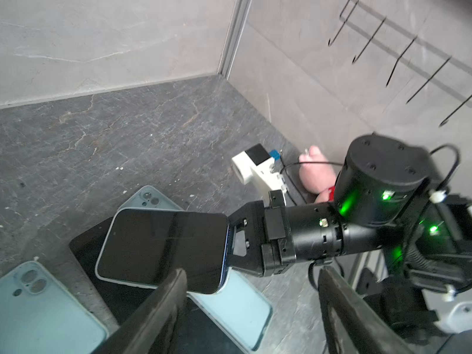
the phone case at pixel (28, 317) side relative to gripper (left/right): Left
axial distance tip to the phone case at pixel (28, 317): 84 mm
